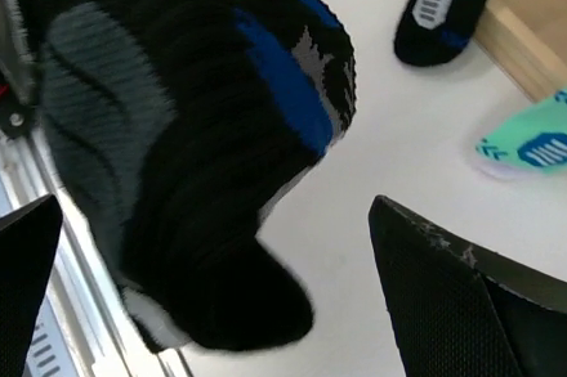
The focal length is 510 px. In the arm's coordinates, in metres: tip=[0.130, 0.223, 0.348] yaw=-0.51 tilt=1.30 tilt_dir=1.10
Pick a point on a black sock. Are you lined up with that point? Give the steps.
Black sock: pixel (447, 0)
Going straight down, the gripper lands at: (212, 207)
Error right in the image: about 0.194 m
Error up in the image: about 0.285 m
Image right, in the arm's axes = (cos(yaw), sin(yaw)) = (cos(-0.51), sin(-0.51)) = (0.873, -0.488)
Image up, in the arm's axes = (-sin(yaw), cos(yaw)) = (0.488, 0.873)
Move = error right * image right + error up * image up = 0.194 * (0.873, -0.488) + 0.285 * (0.488, 0.873) = (0.308, 0.154) m
Target = tip + move = (0.130, 0.223) + (0.308, 0.154) = (0.438, 0.377) m
Length of the move = sqrt(0.308^2 + 0.154^2) = 0.344 m
Lined up (within 0.02 m)? 0.344 >= 0.02, so no
